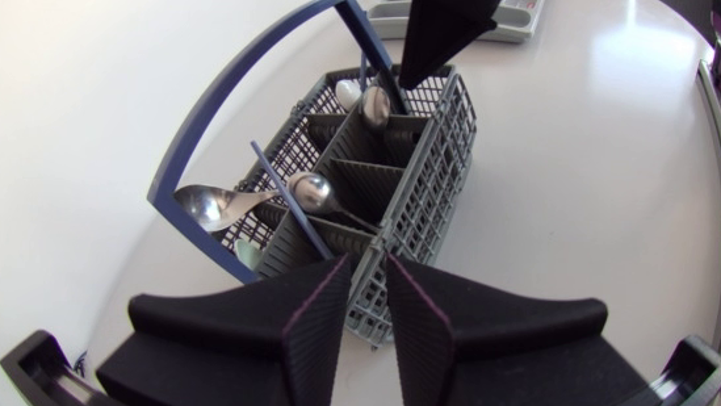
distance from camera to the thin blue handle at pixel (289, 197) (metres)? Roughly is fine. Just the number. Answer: 0.20
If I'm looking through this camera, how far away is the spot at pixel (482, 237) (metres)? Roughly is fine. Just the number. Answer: 0.26
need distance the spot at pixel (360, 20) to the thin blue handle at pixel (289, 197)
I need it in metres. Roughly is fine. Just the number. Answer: 0.16
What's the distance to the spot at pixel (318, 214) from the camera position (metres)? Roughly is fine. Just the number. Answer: 0.22
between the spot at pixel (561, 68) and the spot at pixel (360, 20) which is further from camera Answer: spot at pixel (561, 68)
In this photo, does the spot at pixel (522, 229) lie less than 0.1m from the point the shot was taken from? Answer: No.
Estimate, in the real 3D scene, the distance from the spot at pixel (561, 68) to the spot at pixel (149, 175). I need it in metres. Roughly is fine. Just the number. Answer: 0.79
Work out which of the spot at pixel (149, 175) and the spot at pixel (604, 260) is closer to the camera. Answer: spot at pixel (604, 260)
